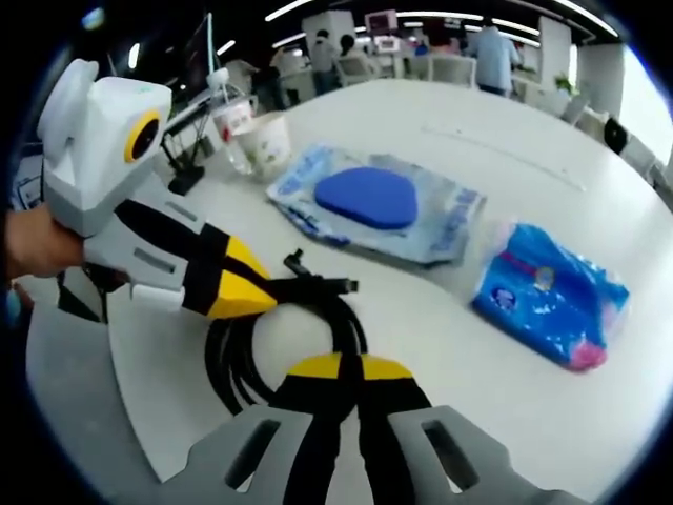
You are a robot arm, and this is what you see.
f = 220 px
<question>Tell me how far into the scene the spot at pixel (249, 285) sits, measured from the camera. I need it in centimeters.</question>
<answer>Depth: 13.0 cm.</answer>
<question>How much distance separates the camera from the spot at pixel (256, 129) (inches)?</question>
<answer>Roughly 8.3 in.</answer>
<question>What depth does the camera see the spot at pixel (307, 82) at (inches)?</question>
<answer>About 117.6 in.</answer>
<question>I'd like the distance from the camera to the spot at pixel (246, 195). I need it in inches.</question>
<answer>It's roughly 10.7 in from the lens.</answer>
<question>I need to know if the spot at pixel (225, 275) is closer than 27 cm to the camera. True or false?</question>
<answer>True</answer>
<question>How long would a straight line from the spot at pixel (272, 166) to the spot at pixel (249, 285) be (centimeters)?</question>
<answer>Best guess: 18.5 cm.</answer>
